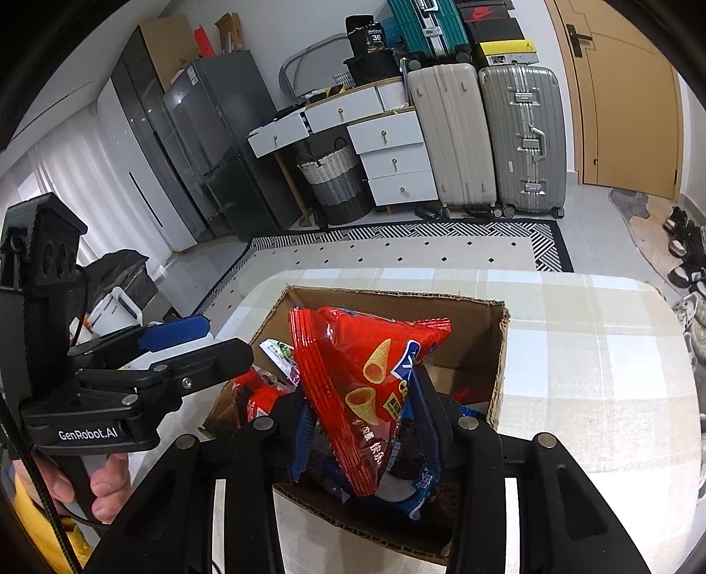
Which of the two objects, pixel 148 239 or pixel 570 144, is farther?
pixel 148 239

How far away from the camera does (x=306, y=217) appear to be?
2.182m

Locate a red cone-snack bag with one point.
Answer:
(366, 375)

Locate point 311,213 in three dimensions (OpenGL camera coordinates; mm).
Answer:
(-451, 790, -2167)

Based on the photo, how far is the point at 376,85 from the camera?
3.741 ft

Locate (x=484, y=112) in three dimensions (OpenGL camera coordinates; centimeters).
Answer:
(61.3, 99.9, -103.3)

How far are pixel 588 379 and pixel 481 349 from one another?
13.5 cm

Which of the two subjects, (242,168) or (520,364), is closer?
(520,364)

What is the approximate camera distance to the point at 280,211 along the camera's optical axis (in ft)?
6.991

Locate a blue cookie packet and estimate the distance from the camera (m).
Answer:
[414, 481], 0.120 m

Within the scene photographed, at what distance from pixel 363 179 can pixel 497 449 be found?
2.013 m

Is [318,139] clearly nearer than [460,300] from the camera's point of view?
No

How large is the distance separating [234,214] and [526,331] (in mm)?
2557

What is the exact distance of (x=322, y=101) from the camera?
129.7cm

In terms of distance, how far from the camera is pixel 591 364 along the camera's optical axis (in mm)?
206

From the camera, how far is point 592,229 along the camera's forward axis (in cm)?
111.5

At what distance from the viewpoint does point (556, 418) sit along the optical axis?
19.0cm

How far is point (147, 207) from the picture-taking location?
2.442m

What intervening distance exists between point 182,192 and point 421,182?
246.3 centimetres

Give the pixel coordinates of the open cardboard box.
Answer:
(498,353)
